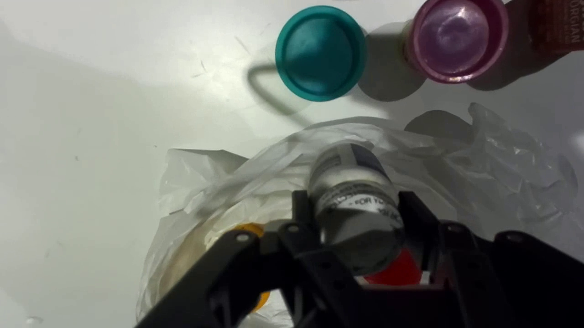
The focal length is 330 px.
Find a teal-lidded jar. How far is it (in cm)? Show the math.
Position in the image: (320, 53)
Endpoints: (275, 53), (366, 53)
Size in the image = 366 − 275 = 91 px
Real size ≈ 5.1 cm
Distance from the camera = focal length × real size ÷ size in the image = 330 × 5.1 ÷ 91 = 18.5 cm
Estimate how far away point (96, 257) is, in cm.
29.3
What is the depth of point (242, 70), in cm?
24.4
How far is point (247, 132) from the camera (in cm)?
25.7
